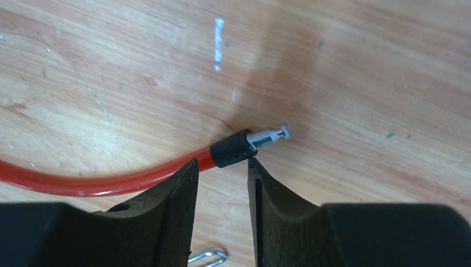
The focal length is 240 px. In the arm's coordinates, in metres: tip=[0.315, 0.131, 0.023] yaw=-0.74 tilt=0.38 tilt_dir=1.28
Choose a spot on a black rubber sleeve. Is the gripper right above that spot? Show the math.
Black rubber sleeve: pixel (231, 150)
Going straight down, the gripper lands at: (224, 161)
Error right in the picture ≈ 0.004 m
Error up in the picture ≈ 0.009 m
Picture right, in the arm's axes = (cos(yaw), sin(yaw)) = (cos(-0.74), sin(-0.74)) = (0.738, -0.674)
Picture up, in the arm's axes = (-sin(yaw), cos(yaw)) = (0.674, 0.738)
Move = error right × picture right + error up × picture up = 0.004 × (0.738, -0.674) + 0.009 × (0.674, 0.738) = (0.009, 0.004) m
New position = tip + move = (0.315, 0.131) + (0.009, 0.004) = (0.324, 0.135) m
Length of the move = √(0.009² + 0.004²) = 0.010 m
Lined up (within 0.02 m)? 0.010 < 0.02, so yes
